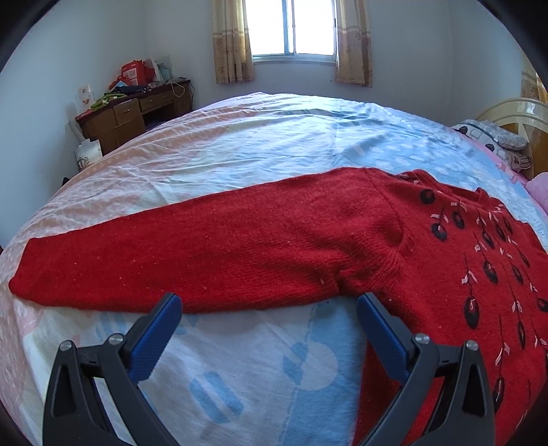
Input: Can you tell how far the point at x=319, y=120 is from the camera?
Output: 0.467 metres
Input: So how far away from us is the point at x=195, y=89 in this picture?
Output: 1.816 metres
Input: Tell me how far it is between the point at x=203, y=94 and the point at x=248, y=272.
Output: 2.407 metres
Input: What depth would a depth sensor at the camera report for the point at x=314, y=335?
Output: 0.109 metres
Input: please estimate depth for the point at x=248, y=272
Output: 0.141 metres
